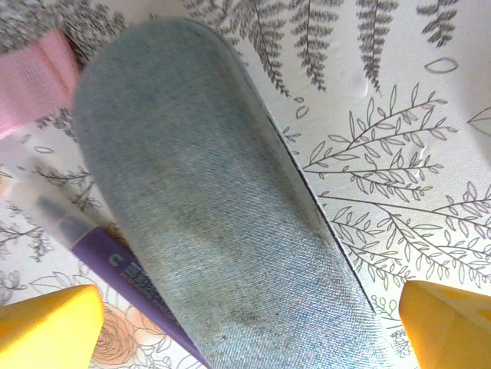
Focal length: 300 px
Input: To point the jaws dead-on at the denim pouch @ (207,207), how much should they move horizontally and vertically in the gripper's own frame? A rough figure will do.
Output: 1 inch left, 1 inch up.
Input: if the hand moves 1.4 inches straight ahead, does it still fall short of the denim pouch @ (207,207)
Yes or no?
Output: No.
